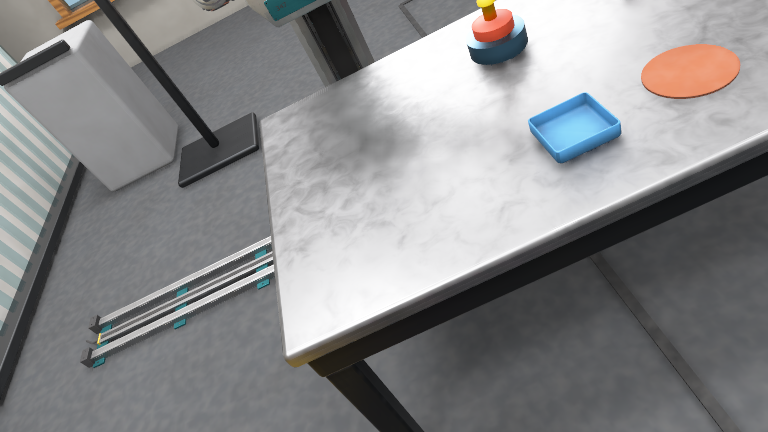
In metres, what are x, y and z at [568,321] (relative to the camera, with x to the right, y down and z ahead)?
(0.598, 0.342, 1.709)

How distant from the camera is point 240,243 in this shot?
266.9 centimetres

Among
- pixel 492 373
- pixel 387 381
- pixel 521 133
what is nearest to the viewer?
pixel 521 133

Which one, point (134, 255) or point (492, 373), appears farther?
point (134, 255)

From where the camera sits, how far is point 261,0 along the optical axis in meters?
1.630

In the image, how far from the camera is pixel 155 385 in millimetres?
2230

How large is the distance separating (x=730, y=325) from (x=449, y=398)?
0.847m

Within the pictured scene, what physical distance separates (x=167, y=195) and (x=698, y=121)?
3.006 metres

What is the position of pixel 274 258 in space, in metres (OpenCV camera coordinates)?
(-0.254, 0.099, 1.223)

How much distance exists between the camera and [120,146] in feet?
11.127

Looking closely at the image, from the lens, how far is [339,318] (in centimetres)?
102.4

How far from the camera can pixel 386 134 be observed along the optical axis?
1.382 metres

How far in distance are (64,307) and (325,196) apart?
7.641 ft

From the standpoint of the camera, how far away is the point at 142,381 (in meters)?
2.276

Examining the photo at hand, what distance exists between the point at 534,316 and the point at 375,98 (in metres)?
0.892

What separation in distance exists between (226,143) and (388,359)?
2034mm

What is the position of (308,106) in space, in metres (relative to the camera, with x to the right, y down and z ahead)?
(-0.236, -0.342, 1.649)

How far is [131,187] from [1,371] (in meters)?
1.367

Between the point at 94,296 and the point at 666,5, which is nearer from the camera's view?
the point at 666,5

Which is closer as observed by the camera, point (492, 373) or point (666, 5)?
point (666, 5)

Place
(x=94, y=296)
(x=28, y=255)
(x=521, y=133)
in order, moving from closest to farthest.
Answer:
(x=521, y=133), (x=94, y=296), (x=28, y=255)

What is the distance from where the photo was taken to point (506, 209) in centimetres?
104.7

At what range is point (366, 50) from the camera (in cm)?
202.4
